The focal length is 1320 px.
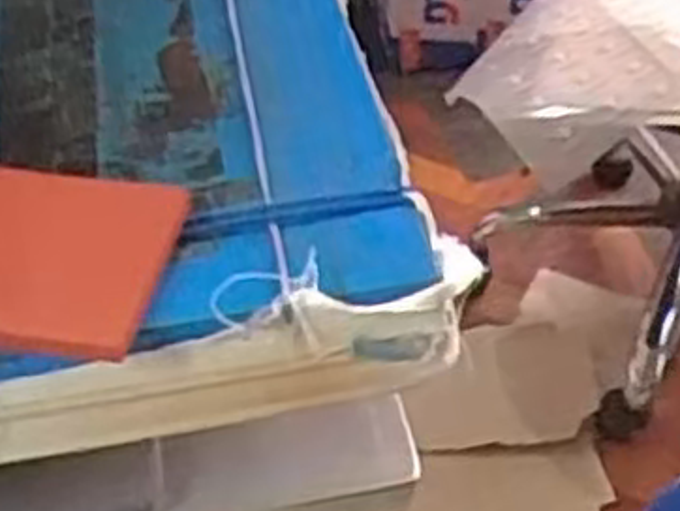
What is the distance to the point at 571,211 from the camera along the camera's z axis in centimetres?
197.6

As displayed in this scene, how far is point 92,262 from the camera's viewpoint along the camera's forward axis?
0.451 metres

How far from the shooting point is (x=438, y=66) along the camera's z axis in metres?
2.554

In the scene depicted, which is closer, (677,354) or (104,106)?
(104,106)

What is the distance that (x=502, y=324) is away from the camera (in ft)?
6.223

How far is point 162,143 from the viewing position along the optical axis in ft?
1.704

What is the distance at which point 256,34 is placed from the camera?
1.905 ft

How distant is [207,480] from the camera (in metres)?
0.548

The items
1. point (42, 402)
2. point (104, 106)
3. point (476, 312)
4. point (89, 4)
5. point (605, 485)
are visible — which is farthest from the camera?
point (476, 312)

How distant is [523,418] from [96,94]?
4.250 ft

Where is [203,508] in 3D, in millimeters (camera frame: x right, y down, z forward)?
(-56, 104, 550)

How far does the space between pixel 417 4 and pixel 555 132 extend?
3.454ft

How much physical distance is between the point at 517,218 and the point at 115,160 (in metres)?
1.504

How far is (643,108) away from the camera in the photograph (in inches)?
57.19

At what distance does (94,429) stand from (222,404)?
0.148 ft

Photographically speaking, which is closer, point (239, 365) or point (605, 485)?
point (239, 365)

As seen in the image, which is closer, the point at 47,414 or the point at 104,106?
the point at 47,414

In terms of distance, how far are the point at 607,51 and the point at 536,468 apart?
54.9cm

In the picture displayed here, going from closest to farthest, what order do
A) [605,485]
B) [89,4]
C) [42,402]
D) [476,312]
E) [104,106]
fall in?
1. [42,402]
2. [104,106]
3. [89,4]
4. [605,485]
5. [476,312]

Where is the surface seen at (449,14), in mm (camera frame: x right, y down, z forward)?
(208, -456, 2478)

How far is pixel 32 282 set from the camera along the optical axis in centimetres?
44.1

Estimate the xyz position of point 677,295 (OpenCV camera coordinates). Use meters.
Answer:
(0.474, 0.056, 1.865)

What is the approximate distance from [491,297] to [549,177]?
472 millimetres
